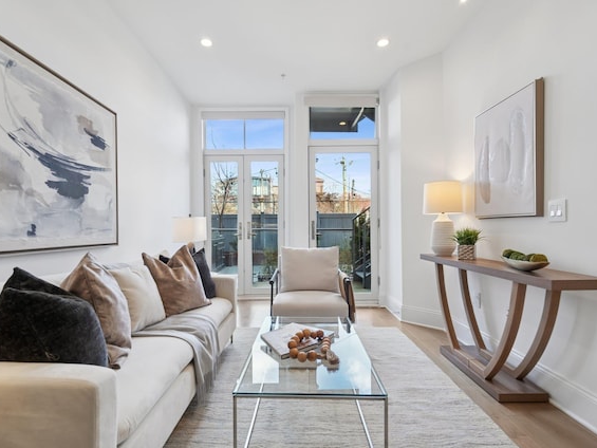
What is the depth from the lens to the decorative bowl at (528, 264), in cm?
200.0
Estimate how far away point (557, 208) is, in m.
2.094
